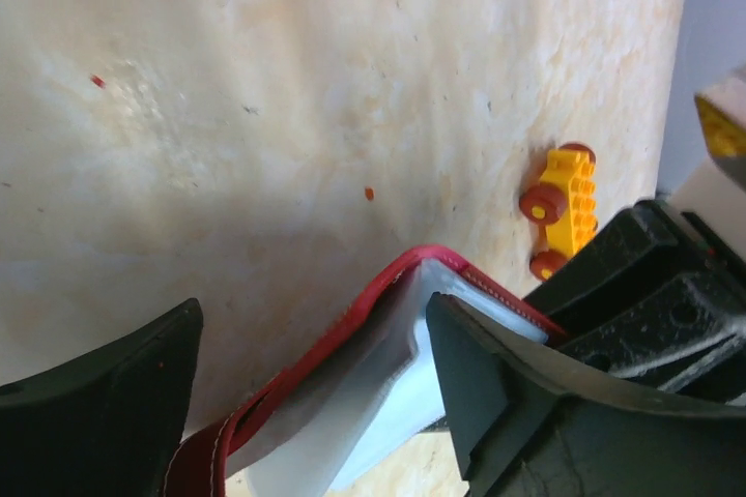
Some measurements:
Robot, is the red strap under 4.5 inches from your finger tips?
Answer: yes
